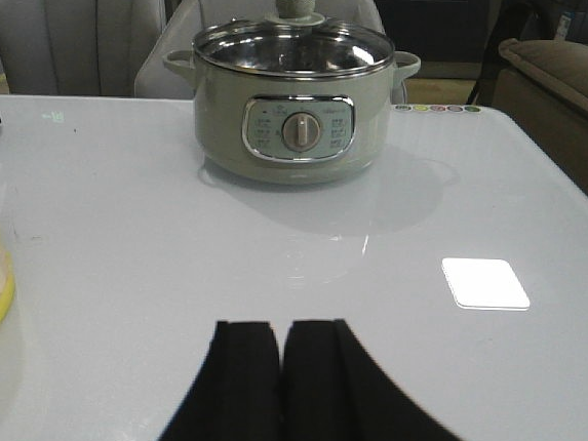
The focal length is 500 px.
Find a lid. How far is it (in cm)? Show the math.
Location: (332, 48)
Endpoints: (195, 51), (393, 47)
Size in pixels = √((393 − 195)² + (51 − 47)²) = 198 px
Real size ≈ 23.3 cm
Depth = focal length × real size ÷ size in pixels = 500 × 23.3 ÷ 198 = 58.8 cm
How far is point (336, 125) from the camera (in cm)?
54.0
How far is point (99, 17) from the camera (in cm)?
139.7
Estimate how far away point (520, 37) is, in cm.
188.1
